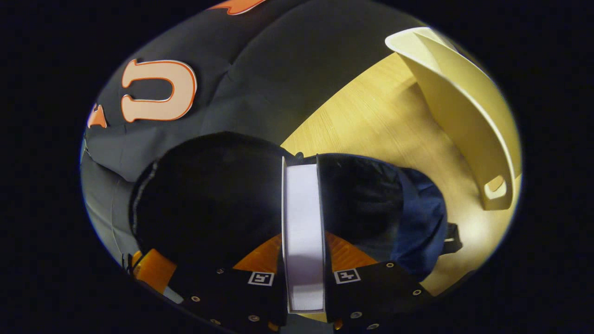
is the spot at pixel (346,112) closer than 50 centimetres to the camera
Yes.

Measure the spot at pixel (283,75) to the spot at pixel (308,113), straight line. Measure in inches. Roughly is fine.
It comes to 8 inches.

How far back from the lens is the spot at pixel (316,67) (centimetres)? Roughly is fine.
Depth: 30 centimetres.

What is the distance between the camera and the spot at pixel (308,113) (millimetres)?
Around 493 millimetres.

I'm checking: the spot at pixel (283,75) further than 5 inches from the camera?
Yes.

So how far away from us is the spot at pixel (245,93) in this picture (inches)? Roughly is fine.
Somewhere near 13 inches.

